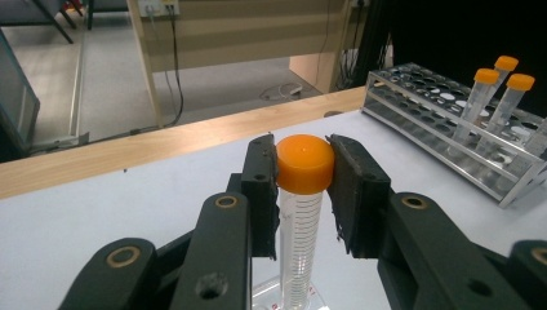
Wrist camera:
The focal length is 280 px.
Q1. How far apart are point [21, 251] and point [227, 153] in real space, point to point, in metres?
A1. approximately 0.227 m

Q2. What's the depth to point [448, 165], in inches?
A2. approximately 14.9 in

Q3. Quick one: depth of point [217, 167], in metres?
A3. approximately 0.354 m

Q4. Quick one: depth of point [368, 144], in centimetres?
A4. approximately 41.0 cm

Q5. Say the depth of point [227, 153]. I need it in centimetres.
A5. approximately 37.8 cm

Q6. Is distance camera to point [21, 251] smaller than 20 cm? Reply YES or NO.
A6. NO

